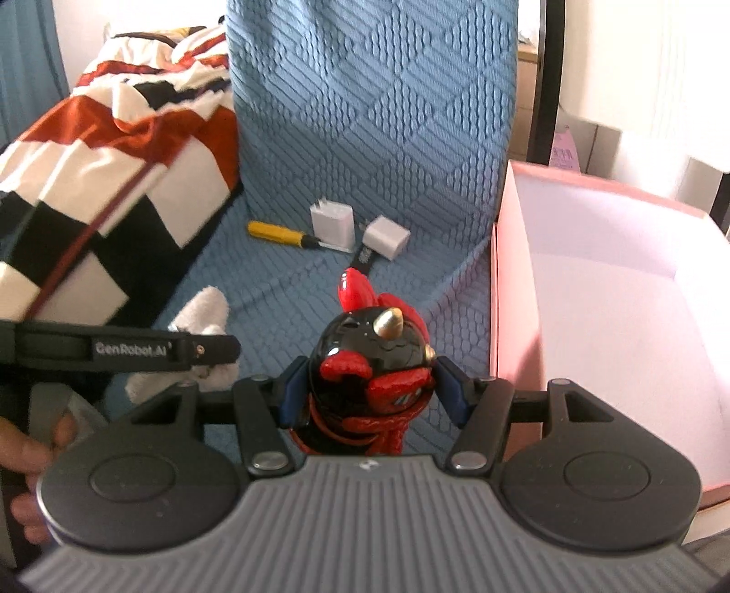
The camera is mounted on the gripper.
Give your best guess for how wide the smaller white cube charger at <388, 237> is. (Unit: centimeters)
5.0

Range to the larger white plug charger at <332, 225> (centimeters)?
41.1

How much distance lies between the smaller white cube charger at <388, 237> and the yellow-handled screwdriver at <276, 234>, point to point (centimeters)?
15.6

